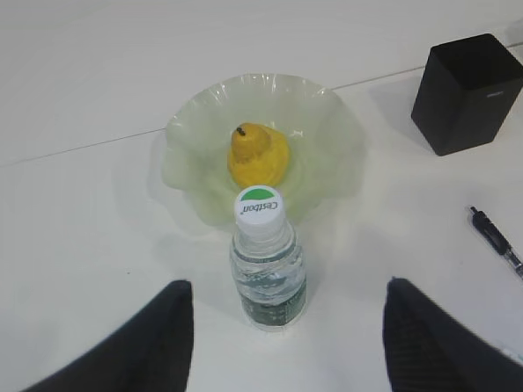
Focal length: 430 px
In this photo, is the gripper on the right or the left side of the lumpy yellow pear?

right

i need to know: does the bottle cap at x=259, y=206 go farther from the camera or closer to the camera when it's moved to the lumpy yellow pear?

farther

Can you tell me which way the gripper should slide sideways to line up with the bottle cap at x=259, y=206?

left

